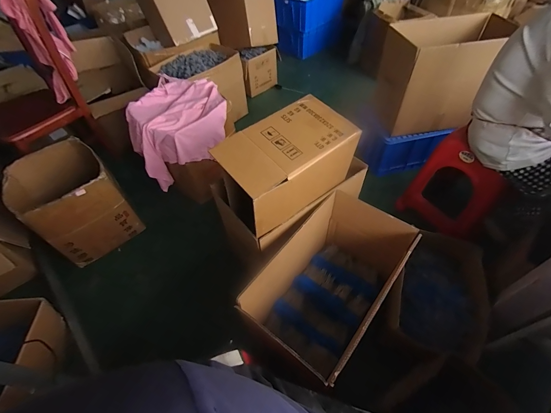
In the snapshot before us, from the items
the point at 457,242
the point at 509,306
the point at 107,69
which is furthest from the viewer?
the point at 107,69

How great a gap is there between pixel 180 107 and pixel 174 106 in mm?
41

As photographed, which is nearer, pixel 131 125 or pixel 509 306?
pixel 509 306

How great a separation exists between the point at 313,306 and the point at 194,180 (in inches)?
39.39

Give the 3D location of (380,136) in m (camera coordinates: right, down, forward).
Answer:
(0.633, -0.420, 1.646)

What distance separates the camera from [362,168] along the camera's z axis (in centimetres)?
108.4

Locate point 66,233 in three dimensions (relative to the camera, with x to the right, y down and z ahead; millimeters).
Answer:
(-940, 124, 1236)

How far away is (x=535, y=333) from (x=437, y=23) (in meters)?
1.485

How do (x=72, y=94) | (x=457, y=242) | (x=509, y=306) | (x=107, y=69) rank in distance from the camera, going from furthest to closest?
(x=107, y=69)
(x=72, y=94)
(x=457, y=242)
(x=509, y=306)

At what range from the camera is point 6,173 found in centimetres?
130.5

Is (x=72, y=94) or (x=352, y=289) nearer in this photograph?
(x=352, y=289)

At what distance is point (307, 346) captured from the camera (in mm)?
1009

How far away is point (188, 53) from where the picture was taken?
2.045m

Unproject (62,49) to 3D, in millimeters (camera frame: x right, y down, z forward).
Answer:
(-1172, -867, 1510)

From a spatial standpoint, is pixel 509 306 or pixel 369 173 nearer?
pixel 509 306

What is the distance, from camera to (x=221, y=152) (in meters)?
0.801

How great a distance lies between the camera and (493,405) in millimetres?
626

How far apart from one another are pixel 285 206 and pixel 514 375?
70.5 cm

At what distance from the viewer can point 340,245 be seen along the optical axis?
1204 mm

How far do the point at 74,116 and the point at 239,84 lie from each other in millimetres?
1142

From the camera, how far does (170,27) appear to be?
2.057m

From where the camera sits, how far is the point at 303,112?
90.6cm

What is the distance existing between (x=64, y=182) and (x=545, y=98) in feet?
6.346
